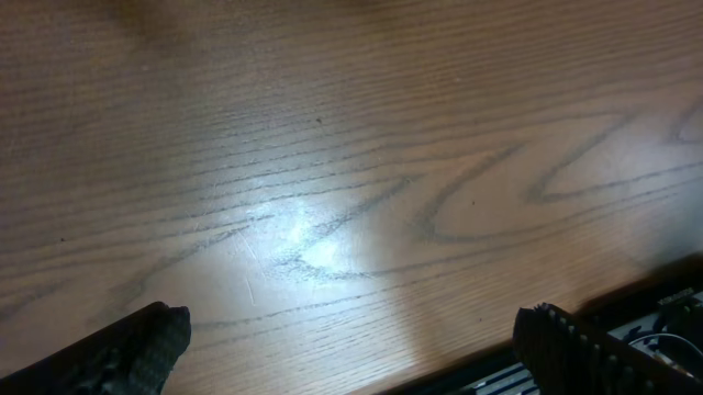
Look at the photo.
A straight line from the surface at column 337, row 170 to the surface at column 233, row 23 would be 4 inches long.
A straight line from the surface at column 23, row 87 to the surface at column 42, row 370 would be 6 inches long.
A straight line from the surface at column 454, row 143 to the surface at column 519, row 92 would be 2 inches long.
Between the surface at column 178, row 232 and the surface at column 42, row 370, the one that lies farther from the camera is the surface at column 178, row 232.
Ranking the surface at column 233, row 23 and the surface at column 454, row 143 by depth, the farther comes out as the surface at column 454, row 143.
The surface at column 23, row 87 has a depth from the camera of 6 inches.
